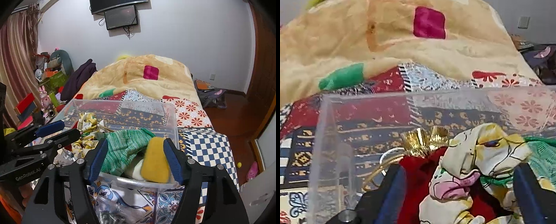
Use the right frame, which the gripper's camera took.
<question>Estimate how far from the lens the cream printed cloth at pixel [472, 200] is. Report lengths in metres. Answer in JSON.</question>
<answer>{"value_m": 0.144}</answer>
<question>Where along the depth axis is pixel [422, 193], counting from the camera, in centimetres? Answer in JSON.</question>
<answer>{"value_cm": 15.9}</answer>
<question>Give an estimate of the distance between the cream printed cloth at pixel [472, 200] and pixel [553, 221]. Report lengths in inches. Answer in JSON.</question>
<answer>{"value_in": 3.1}</answer>
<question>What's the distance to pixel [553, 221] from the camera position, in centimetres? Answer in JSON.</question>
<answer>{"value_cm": 6.8}</answer>
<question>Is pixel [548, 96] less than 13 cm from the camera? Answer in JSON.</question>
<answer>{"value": false}</answer>
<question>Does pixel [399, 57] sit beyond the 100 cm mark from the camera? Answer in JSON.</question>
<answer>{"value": false}</answer>
